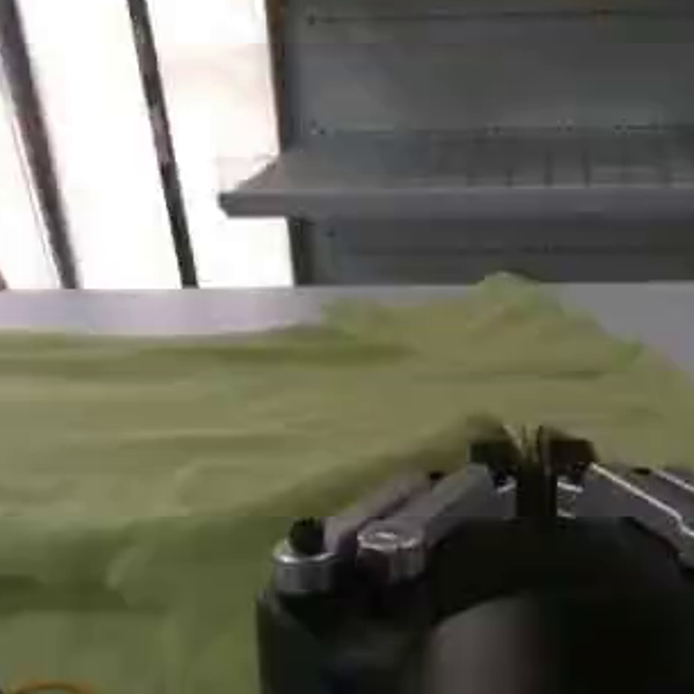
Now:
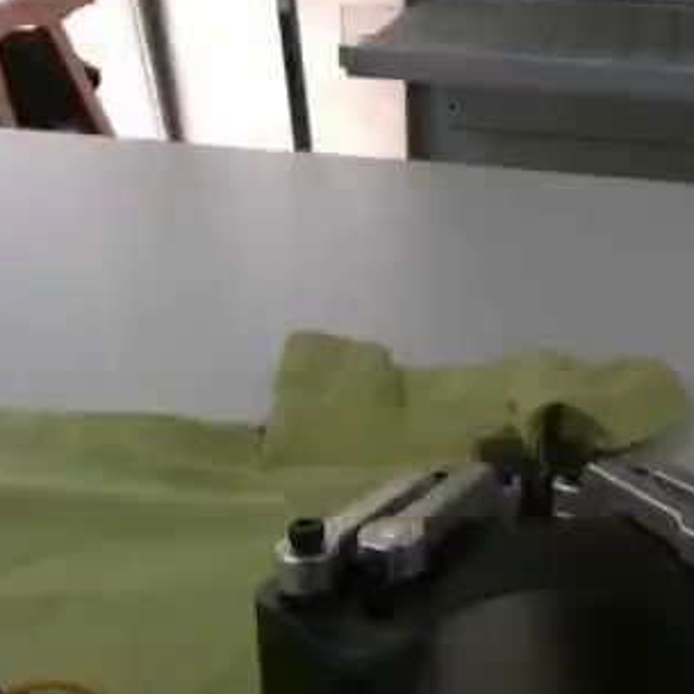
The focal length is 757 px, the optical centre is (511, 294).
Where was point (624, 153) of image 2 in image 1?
[489, 261]
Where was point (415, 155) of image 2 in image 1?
[301, 282]
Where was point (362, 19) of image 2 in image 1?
[238, 168]
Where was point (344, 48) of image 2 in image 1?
[222, 195]
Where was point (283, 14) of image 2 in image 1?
[163, 166]
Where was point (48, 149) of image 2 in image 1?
out of view
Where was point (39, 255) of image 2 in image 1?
out of view
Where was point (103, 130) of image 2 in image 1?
out of view
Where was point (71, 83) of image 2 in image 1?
out of view
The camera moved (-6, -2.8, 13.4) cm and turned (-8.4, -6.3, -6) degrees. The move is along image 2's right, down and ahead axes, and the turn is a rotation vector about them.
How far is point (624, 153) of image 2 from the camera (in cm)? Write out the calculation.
Same point in image 1: (489, 261)
Lens distortion: small
With the camera's turn undone = (489, 261) rotated by (8.4, 6.3, 6) degrees = (582, 150)
Shift in x = 582 - 624 = -42 px
Pixels from centre = 582 - 511 = 71 px
Depth = (focal length · move right - pixels from centre · move ahead) / shift = (757 · (-6) - 71 · 13.4) / (-42) = (-4542 - 951.4) / (-42) = -5493.4 / (-42) = 130.8 cm
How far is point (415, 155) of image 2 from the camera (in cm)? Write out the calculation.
Same point in image 1: (301, 282)
Lens distortion: small
With the camera's turn undone = (301, 282) rotated by (8.4, 6.3, 6) degrees = (394, 154)
Shift in x = 394 - 415 = -21 px
Pixels from centre = 394 - 511 = -117 px
Depth = (focal length · move right - pixels from centre · move ahead) / shift = (757 · (-6) - (-117) · 13.4) / (-21) = (-4542 - (-1567.8)) / (-21) = -2974.2 / (-21) = 141.6 cm
